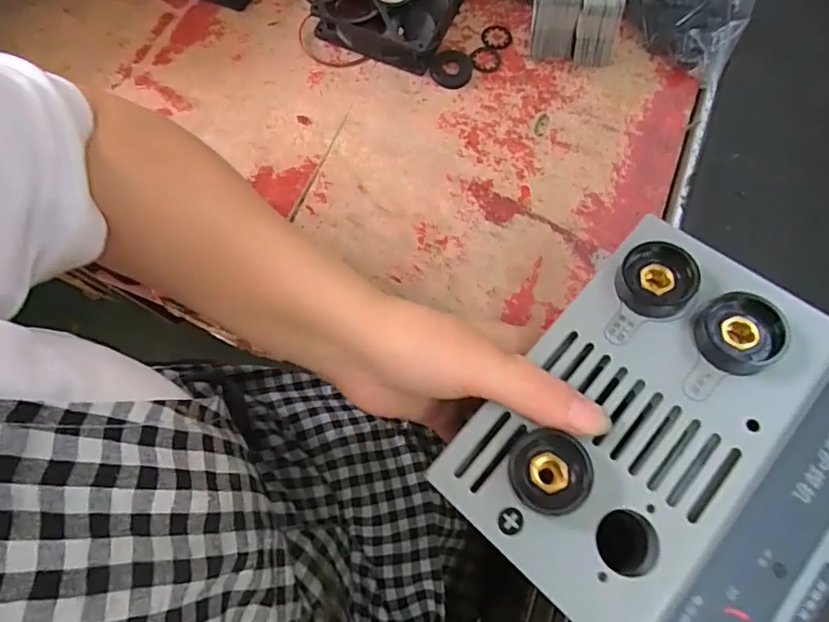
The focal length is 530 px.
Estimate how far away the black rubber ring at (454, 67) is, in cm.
39.5
